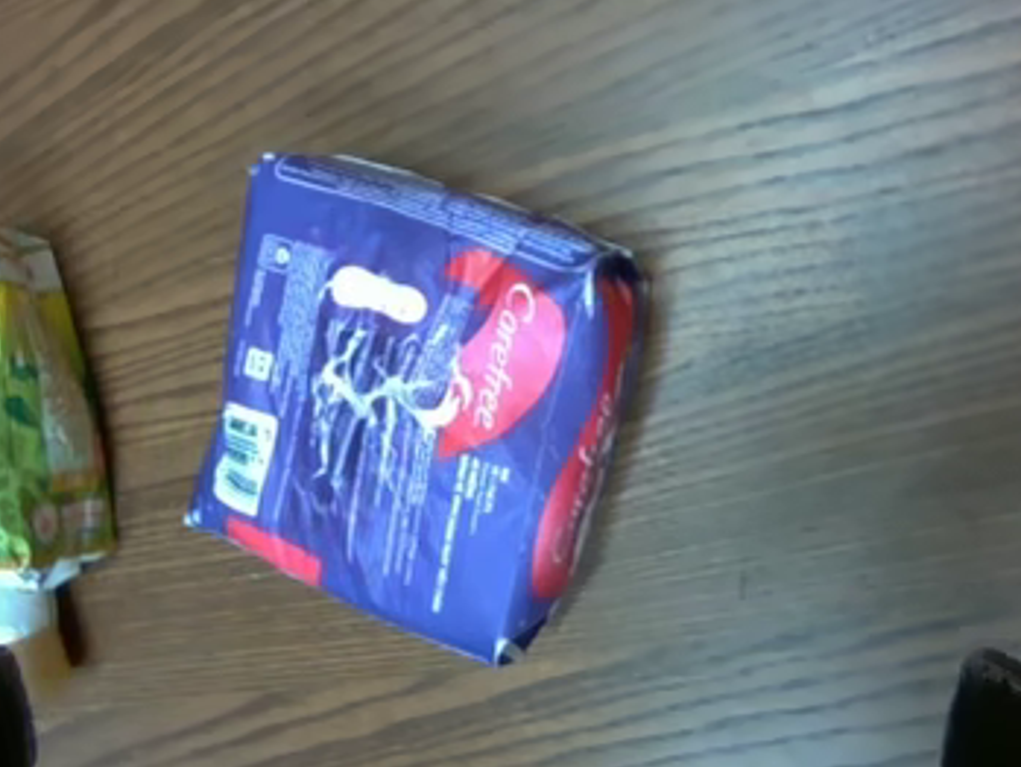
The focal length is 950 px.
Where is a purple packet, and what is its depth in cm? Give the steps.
Pixel: (437, 314)
Edges: (340, 595), (468, 196)
Size in pixels = √((468 − 340)² + (595 − 196)²) = 419 px
Physical size ≈ 12.5 cm
Distance from the camera = focal length × physical size / size in pixels = 950 × 12.5 / 419 = 28.3 cm
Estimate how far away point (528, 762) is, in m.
0.335
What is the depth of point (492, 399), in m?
0.261
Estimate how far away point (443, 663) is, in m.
0.344
